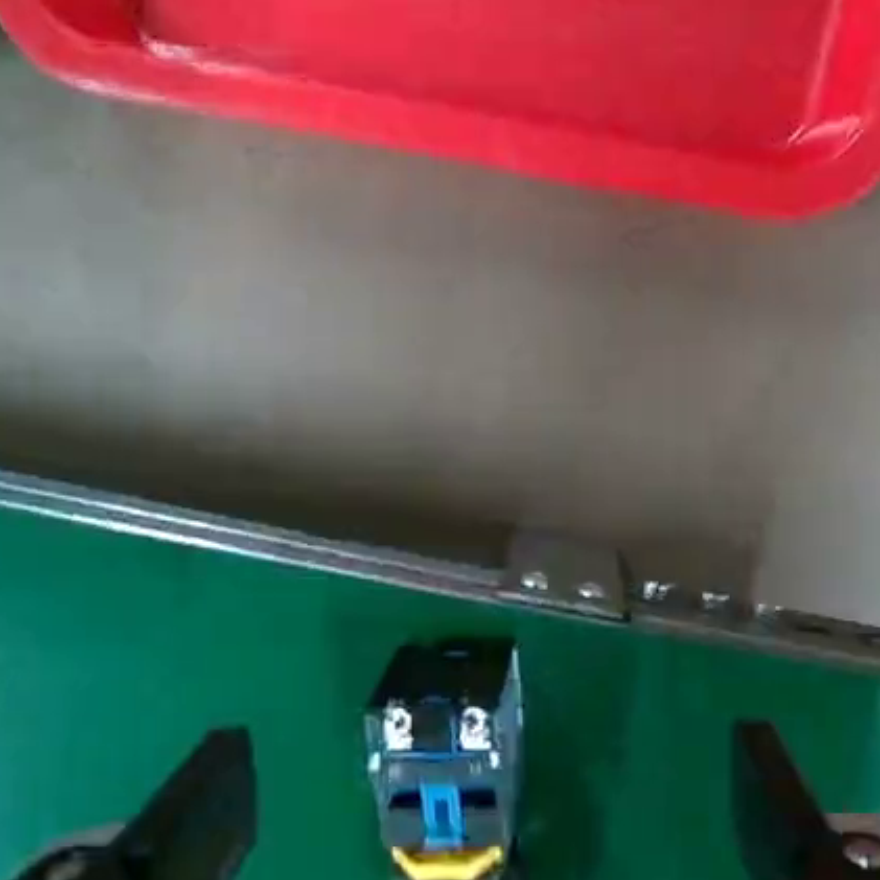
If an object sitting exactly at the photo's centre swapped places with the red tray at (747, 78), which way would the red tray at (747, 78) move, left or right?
left
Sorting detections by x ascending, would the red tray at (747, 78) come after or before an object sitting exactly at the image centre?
after
